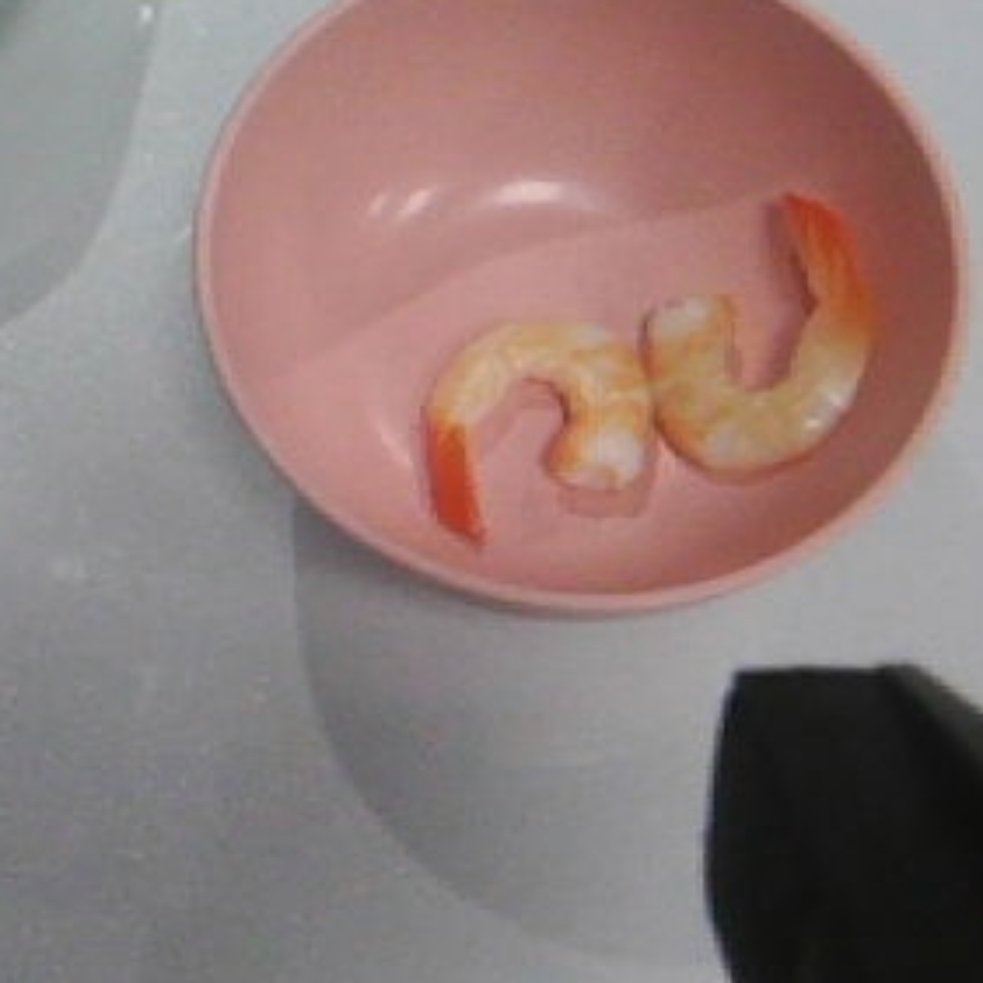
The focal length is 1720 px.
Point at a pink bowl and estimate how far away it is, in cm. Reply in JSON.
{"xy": [543, 124], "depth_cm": 36.1}
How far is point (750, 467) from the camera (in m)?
0.330
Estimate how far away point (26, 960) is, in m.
0.316
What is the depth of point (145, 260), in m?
0.377
